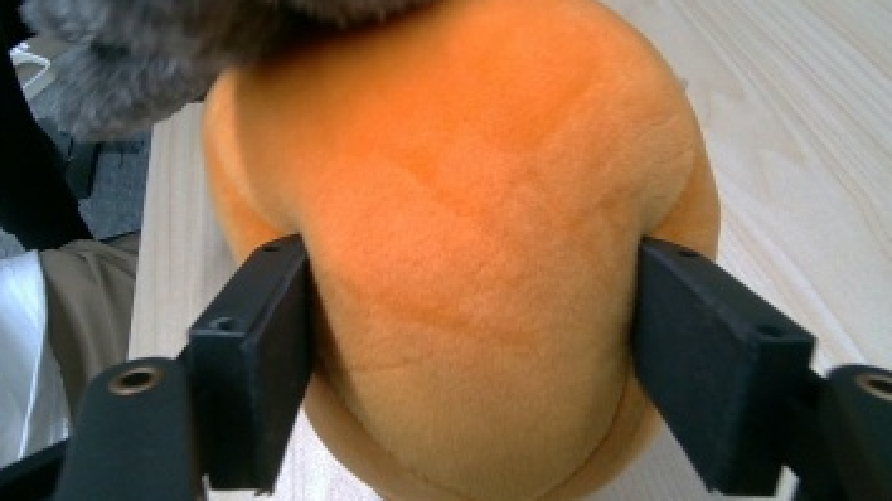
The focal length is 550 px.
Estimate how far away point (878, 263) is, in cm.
17.8
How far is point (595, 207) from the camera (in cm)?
8.4
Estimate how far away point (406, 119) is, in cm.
8.9
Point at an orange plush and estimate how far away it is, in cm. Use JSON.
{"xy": [464, 139], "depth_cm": 8.2}
